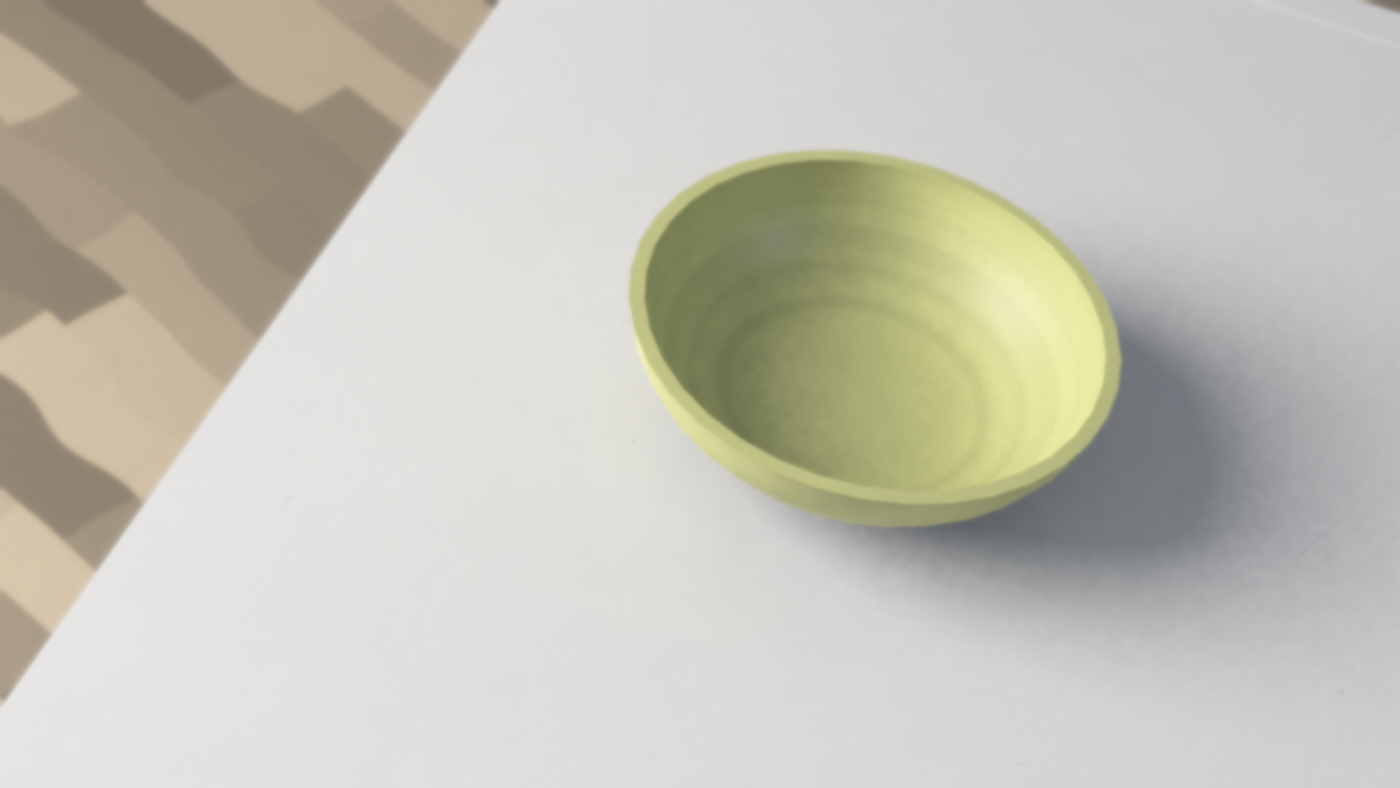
How much extra distance from the camera does the spot at (x=199, y=15) have compared with the spot at (x=1043, y=787)? Tell me briefly.

My estimate is 91.2 cm.

How much extra distance from the camera does the spot at (x=516, y=143) have compared with the spot at (x=916, y=698)? Tell me briefly.

My estimate is 8.8 cm.

How much extra distance from the camera does the spot at (x=482, y=6) have compared with the spot at (x=539, y=556)? Tell me briefly.

My estimate is 93.6 cm.

